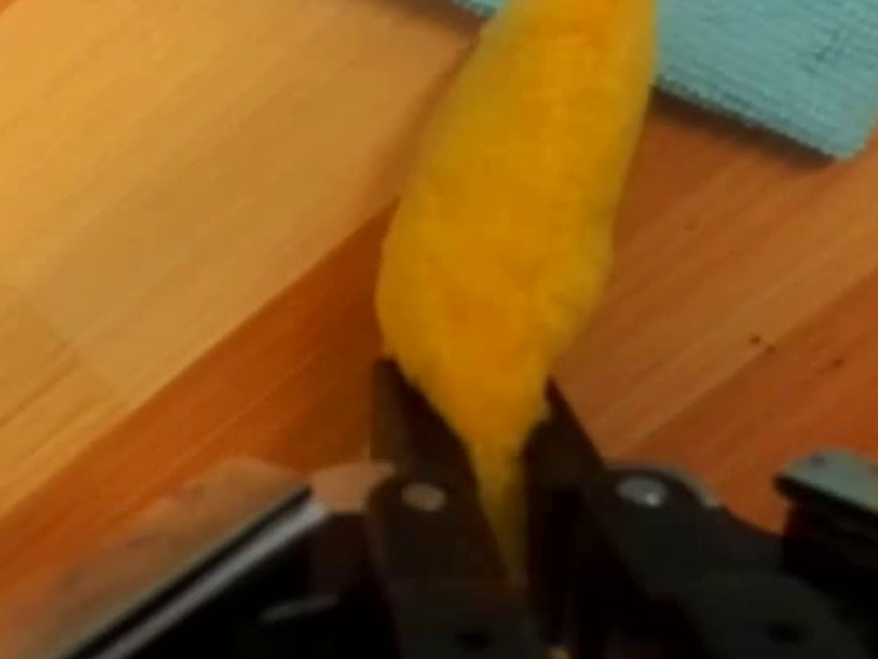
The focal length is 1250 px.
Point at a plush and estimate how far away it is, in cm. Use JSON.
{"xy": [521, 185], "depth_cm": 14.9}
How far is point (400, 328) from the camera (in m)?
0.160
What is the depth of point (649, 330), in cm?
20.5
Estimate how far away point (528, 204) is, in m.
0.148
